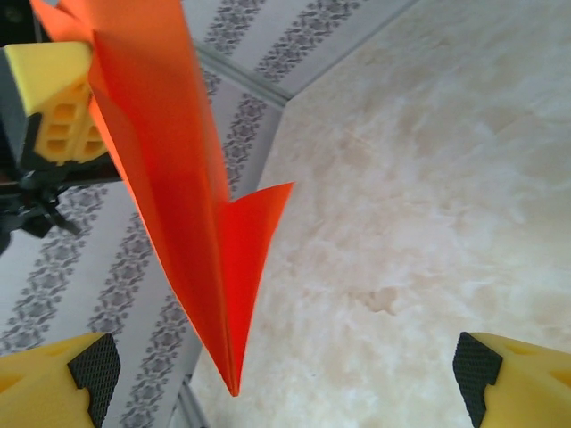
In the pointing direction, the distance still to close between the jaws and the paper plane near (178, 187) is 69 millimetres.
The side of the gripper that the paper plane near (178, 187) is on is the left.
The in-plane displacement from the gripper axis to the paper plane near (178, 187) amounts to 45 millimetres to the left and 20 millimetres up.
